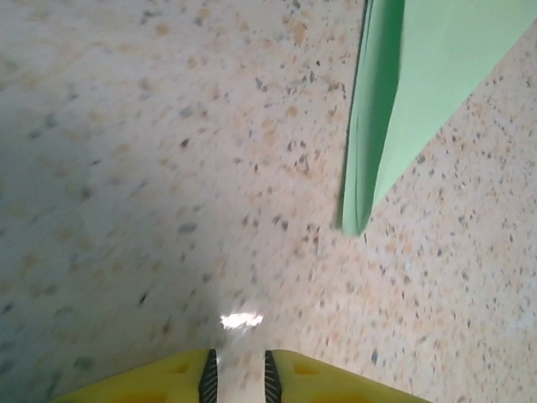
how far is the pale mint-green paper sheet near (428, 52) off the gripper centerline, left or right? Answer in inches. It comes to 2.5 inches right.
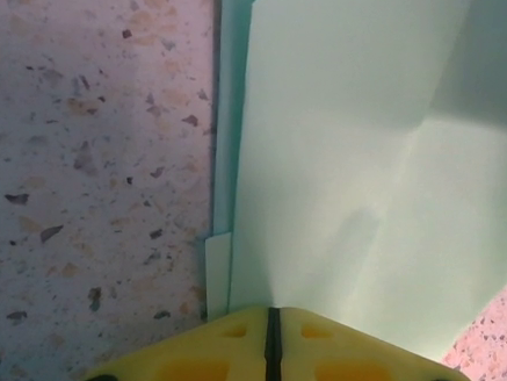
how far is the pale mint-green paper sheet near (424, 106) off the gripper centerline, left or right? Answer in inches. It comes to 1.3 inches right.
